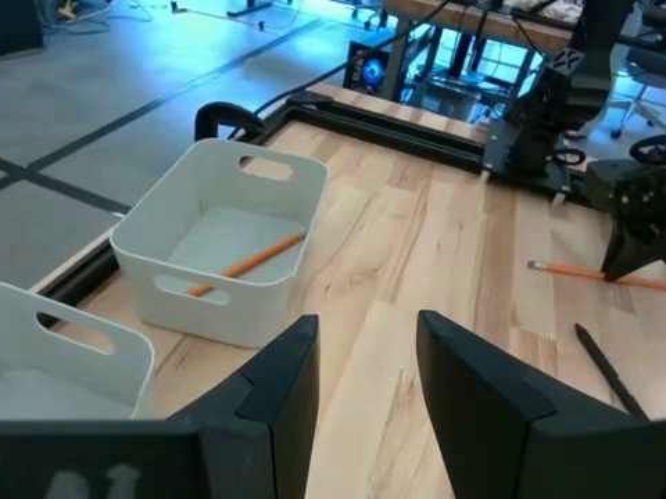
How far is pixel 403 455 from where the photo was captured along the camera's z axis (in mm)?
316

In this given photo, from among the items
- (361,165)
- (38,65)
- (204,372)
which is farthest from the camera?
(38,65)

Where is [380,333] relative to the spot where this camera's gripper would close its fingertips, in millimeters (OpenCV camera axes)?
(34, 55, 291)

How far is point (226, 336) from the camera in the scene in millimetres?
358

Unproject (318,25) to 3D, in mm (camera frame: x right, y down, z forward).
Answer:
(-142, -2150, 4315)

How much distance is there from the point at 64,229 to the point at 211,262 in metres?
1.491

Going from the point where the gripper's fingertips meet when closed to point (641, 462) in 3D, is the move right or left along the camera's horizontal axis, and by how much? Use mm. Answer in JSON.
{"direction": "right", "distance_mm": 20}

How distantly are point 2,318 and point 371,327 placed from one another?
0.278 metres

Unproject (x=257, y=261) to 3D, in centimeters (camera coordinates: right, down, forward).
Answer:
(-7.4, 1.2, 44.0)

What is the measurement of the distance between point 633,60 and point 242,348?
3628 millimetres

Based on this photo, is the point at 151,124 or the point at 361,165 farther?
the point at 151,124

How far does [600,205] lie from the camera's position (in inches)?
17.84

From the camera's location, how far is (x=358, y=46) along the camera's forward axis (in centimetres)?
244.4

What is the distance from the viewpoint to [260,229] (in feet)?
1.592

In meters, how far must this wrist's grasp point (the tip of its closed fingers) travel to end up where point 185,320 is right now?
0.279

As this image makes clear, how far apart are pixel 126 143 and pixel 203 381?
2146 millimetres

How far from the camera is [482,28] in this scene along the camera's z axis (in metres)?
1.686

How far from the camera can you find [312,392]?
8.9 cm

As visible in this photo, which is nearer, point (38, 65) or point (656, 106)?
point (38, 65)

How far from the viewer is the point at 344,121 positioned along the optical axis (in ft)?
2.316

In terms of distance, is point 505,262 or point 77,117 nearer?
point 505,262

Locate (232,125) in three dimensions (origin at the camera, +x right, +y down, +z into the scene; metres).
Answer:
(-0.138, -0.170, 0.613)

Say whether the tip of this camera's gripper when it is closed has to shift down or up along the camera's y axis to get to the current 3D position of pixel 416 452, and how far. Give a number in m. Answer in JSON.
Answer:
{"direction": "down", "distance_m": 0.125}

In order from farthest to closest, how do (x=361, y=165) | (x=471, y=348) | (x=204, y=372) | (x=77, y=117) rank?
(x=77, y=117)
(x=361, y=165)
(x=204, y=372)
(x=471, y=348)

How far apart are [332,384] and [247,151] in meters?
0.255

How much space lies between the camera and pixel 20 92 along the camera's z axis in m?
2.408

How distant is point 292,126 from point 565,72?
378 millimetres
